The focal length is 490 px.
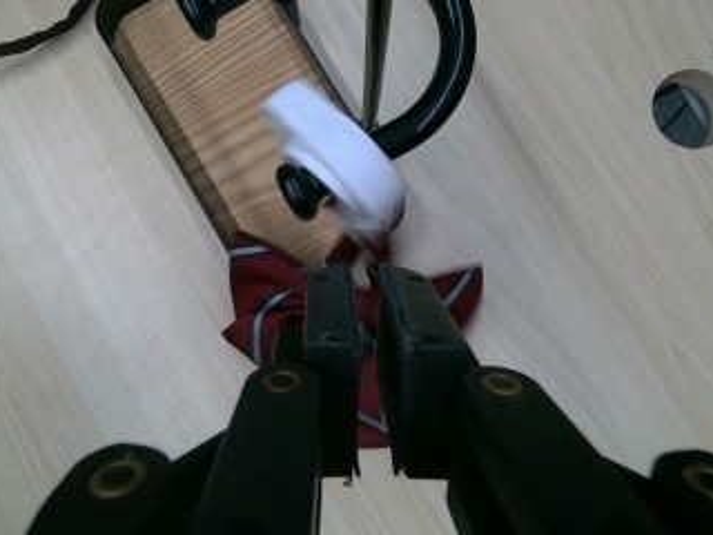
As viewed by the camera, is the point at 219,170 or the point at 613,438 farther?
the point at 613,438

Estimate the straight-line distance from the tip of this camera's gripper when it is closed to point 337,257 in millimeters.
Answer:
175

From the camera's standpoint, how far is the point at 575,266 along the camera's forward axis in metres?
0.306

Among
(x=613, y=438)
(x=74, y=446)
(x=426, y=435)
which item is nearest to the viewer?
(x=426, y=435)

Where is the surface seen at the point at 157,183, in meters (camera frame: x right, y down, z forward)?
(-0.122, -0.051, 0.288)

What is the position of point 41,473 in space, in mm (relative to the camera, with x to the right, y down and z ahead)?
(-189, 124, 274)

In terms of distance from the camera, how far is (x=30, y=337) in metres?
0.277

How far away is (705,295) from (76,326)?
382 millimetres

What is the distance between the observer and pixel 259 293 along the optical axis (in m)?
0.258

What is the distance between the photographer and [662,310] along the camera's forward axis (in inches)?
12.14

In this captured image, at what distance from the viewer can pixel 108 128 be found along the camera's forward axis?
0.941 feet

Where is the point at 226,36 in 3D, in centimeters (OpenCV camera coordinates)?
(-7.9, -13.9, 28.6)

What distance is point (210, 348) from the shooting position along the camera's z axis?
0.939ft

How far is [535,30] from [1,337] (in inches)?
14.97

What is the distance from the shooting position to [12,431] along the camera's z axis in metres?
0.274

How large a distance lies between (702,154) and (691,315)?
0.324 ft

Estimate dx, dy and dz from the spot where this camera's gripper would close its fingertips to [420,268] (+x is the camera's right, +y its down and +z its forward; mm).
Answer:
(39, -6, 187)

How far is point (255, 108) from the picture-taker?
28.5 cm

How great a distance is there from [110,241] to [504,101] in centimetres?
25.8

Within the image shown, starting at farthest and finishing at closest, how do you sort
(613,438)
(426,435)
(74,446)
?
(613,438), (74,446), (426,435)

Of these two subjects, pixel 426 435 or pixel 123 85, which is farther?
pixel 123 85

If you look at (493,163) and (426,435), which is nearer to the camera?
(426,435)

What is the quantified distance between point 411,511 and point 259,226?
0.193 metres

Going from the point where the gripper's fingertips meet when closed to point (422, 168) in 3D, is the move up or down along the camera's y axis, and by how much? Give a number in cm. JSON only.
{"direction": "up", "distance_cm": 6.7}

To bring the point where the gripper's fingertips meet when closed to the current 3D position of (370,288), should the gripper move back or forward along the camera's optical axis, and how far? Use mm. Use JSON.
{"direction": "forward", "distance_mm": 175}

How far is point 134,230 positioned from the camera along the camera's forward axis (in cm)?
28.5

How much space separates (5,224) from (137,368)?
12.1cm
